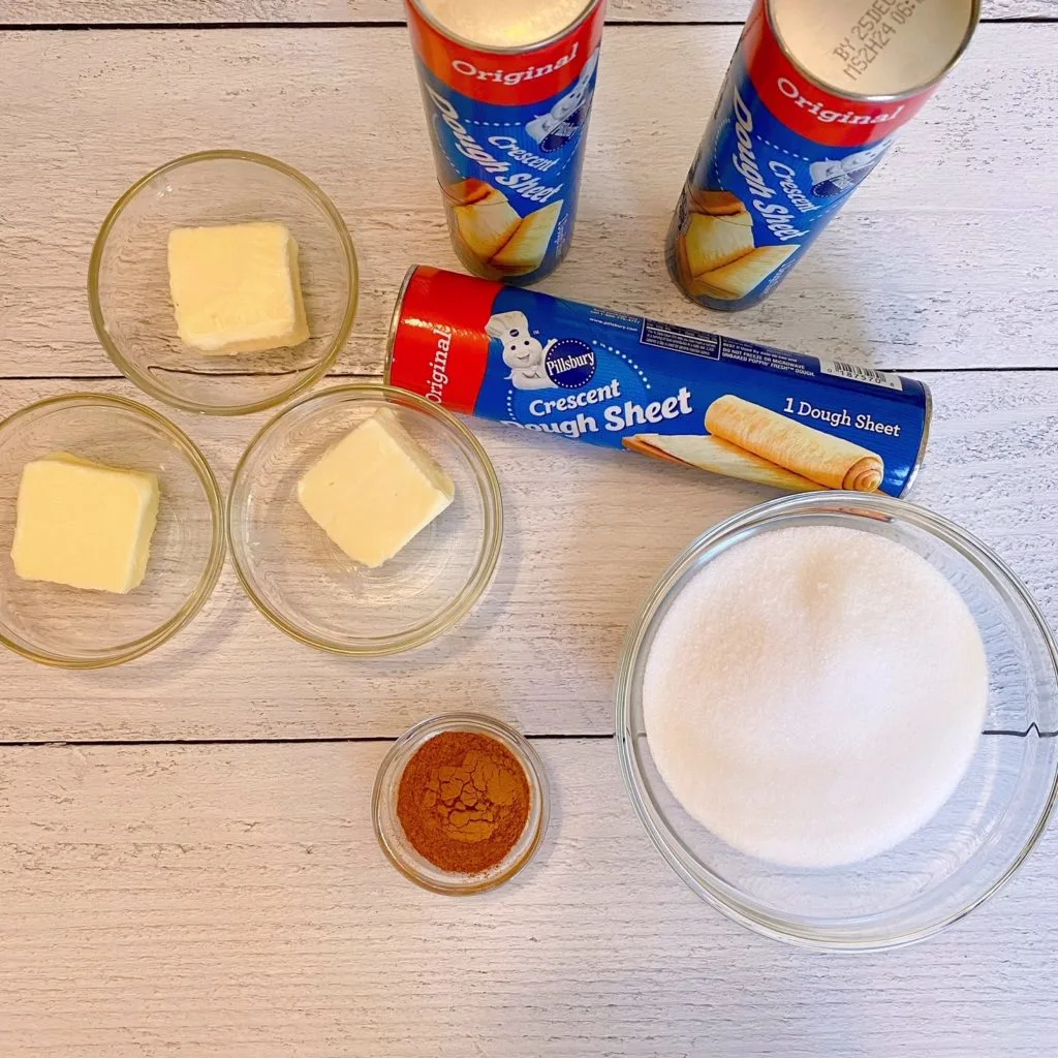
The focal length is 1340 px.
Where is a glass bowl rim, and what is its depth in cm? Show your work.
Location: (484, 554)
Edges: (334, 386), (427, 643)
Span in the image = sqrt((427 - 334)^2 + (643 - 386)^2) = 273 px
Physical span: about 10.2 cm
Distance = focal length * physical span / span in the image = 1340 * 10.2 / 273 = 50.1 cm
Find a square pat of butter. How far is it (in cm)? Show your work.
Location: (376, 491)
Edges: (324, 531), (425, 453)
Span in the image = sqrt((425 - 324)^2 + (531 - 453)^2) = 128 px
Physical span: about 4.6 cm
Distance = focal length * physical span / span in the image = 1340 * 4.6 / 128 = 48.2 cm
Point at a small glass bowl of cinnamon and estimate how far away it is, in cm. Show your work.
Location: (460, 804)
Edges: (439, 891), (481, 715)
Span in the image = sqrt((481 - 439)^2 + (891 - 715)^2) = 181 px
Physical span: about 6.7 cm
Distance = focal length * physical span / span in the image = 1340 * 6.7 / 181 = 49.6 cm
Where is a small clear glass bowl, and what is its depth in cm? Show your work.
Location: (322, 567)
Edges: (229, 495), (494, 569)
Span in the image = sqrt((494 - 229)^2 + (569 - 495)^2) = 275 px
Physical span: about 10.6 cm
Distance = focal length * physical span / span in the image = 1340 * 10.6 / 275 = 51.7 cm
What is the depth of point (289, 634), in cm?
50.0
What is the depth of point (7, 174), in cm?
51.7
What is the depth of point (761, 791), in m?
0.477
